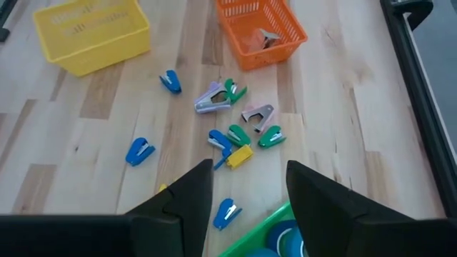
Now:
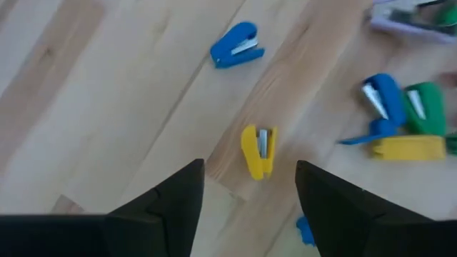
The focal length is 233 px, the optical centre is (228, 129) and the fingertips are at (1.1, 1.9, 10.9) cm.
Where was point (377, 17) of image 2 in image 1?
[198, 108]
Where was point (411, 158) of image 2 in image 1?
[242, 159]
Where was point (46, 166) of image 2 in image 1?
out of view
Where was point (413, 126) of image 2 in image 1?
[238, 145]
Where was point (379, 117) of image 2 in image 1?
[222, 149]
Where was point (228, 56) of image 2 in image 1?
[136, 157]
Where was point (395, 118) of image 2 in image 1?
[227, 146]
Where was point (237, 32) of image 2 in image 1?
[136, 144]
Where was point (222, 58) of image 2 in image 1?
[134, 160]
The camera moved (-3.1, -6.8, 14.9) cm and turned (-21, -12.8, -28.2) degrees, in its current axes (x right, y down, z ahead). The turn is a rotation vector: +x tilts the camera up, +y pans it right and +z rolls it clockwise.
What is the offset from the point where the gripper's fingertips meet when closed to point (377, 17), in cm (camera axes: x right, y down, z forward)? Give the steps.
Same point in image 1: (198, 108)
Lens distortion: small
With the camera's turn undone = (198, 108) rotated by (21, 12.8, 28.2) degrees = (286, 18)
Parallax in x = 286 - 377 = -91 px
Pixels from centre = 286 - 228 = 58 px
Depth = (focal length * move right - pixels from centre * move ahead) / parallax = (233 * (-3.1) - 58 * 14.9) / (-91) = (-722.3 - 864.2) / (-91) = -1586.5 / (-91) = 17.4 cm
Right of the camera = (x - centre x) * depth / focal length = (377 - 228) * 17.4 / 233 = 11.1 cm
Down from the camera = (y - centre y) * depth / focal length = (17 - 129) * 17.4 / 233 = -8.4 cm
From the fingertips = (right, down, depth) - fingertips = (11.1, -8.4, 17.4) - (1.1, 1.9, 10.9) = (10.0, -10.3, 6.5) cm
Between the fingers? no
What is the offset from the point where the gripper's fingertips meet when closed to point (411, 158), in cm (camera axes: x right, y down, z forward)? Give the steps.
Same point in image 1: (242, 159)
Lens distortion: small
With the camera's turn undone = (242, 159) rotated by (21, 12.8, 28.2) degrees = (299, 92)
Parallax in x = 299 - 411 = -112 px
Pixels from centre = 299 - 228 = 71 px
Depth = (focal length * move right - pixels from centre * move ahead) / parallax = (233 * (-3.1) - 71 * 14.9) / (-112) = (-722.3 - 1057.9) / (-112) = -1780.2 / (-112) = 15.9 cm
Right of the camera ≈ 12.7 cm
Down from the camera ≈ 2.0 cm
From the fingertips = (right, down, depth) - fingertips = (12.7, 2.0, 15.9) - (1.1, 1.9, 10.9) = (11.6, 0.1, 5.0) cm
Between the fingers? no
